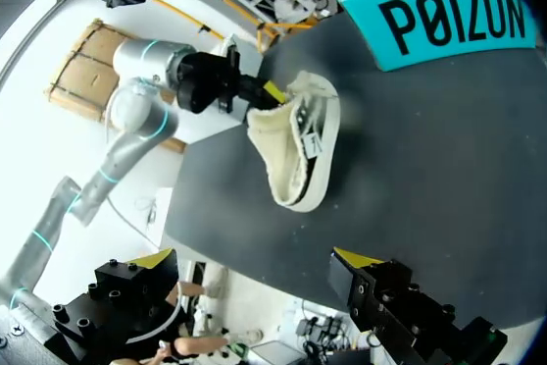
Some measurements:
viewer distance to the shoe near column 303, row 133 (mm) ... 282
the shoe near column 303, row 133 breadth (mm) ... 139
